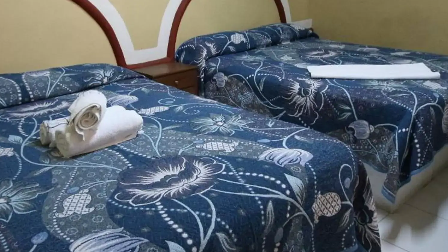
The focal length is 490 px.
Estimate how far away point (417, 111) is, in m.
2.103
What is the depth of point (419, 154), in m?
2.083
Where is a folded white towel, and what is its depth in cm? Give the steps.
Pixel: (375, 72)
Endpoints: (309, 71), (439, 74)
Apparent size = sqrt((439 - 309)**2 + (74 - 71)**2) = 130 px
Physical size ~ 66.8 cm
Depth = focal length * physical size / apparent size = 490 * 66.8 / 130 = 251.8 cm
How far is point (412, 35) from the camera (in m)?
3.447
